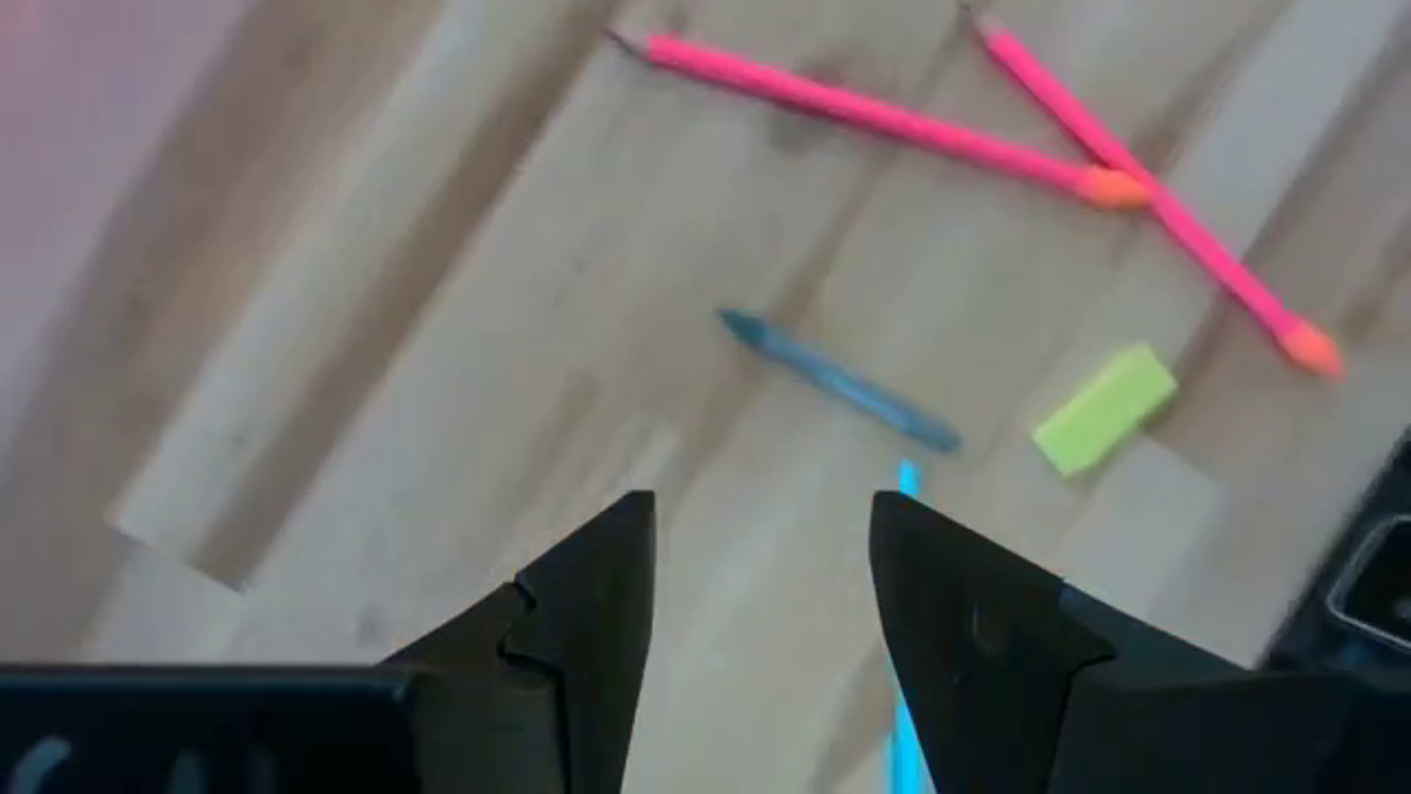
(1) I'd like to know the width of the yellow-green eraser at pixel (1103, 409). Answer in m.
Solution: 0.024 m.
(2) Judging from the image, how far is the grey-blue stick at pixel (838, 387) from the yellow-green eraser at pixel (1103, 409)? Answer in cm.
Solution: 9.4 cm.
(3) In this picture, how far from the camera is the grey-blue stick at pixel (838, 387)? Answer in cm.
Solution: 23.2 cm.
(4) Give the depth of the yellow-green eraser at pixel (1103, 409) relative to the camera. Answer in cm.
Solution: 24.4 cm.
